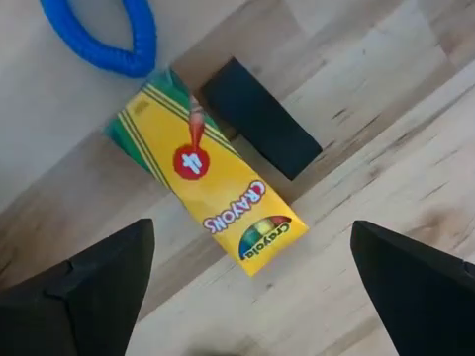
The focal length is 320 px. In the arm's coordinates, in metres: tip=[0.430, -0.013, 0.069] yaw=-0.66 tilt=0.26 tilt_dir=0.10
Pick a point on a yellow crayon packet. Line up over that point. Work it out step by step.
Yellow crayon packet: at (210, 183)
Where the gripper would land: (231, 212)
Gap right in the image ≈ -0.010 m
Gap up in the image ≈ 0.013 m
Image right, in the arm's axes = (cos(yaw), sin(yaw)) = (cos(-0.66), sin(-0.66)) = (0.790, -0.613)
Image up, in the arm's axes = (-sin(yaw), cos(yaw)) = (0.613, 0.790)
Move = gap right × image right + gap up × image up = -0.010 × (0.790, -0.613) + 0.013 × (0.613, 0.790) = (0.000, 0.016) m
New position = tip + move = (0.430, -0.013) + (0.000, 0.016) = (0.430, 0.003) m
Distance to move = √(0.000² + 0.016²) = 0.016 m
Lined up before moving (within 0.02 m)? 0.016 < 0.02, so yes
